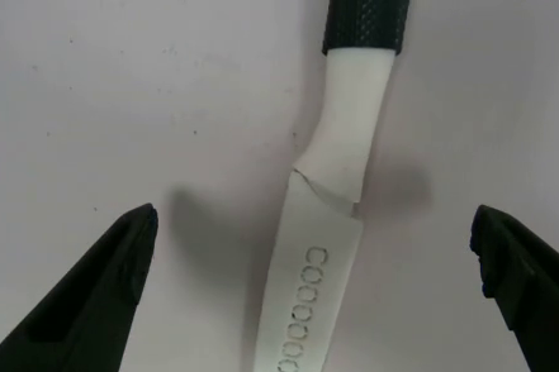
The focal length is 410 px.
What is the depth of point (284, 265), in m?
0.146
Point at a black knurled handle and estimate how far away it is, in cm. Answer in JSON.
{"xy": [365, 25], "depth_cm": 11.7}
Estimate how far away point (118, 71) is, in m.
0.131
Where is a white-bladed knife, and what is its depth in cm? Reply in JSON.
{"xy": [316, 253], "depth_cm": 14.6}
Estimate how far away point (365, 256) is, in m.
0.149
